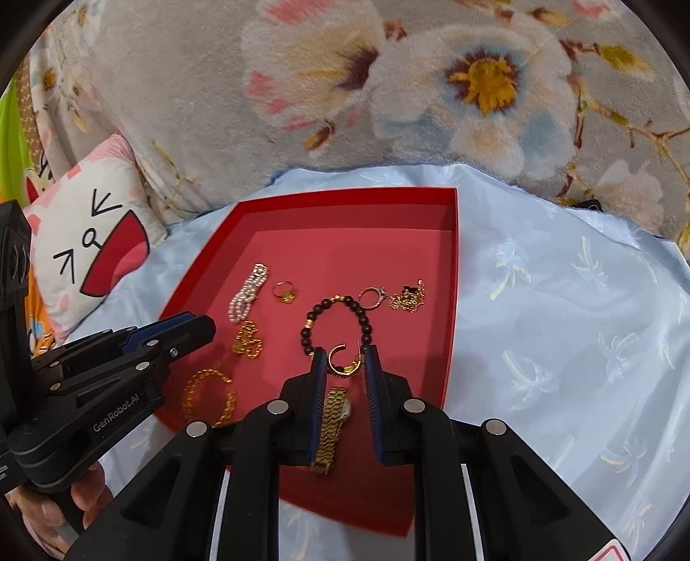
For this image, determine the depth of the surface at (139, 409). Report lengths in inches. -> 2.7 in
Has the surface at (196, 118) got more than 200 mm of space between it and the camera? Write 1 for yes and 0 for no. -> 1
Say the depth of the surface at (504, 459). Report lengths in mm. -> 50 mm
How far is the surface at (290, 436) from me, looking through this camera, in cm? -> 6.9 cm
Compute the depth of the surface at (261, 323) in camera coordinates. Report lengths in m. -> 0.232 m
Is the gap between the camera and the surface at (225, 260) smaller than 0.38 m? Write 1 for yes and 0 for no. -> 1
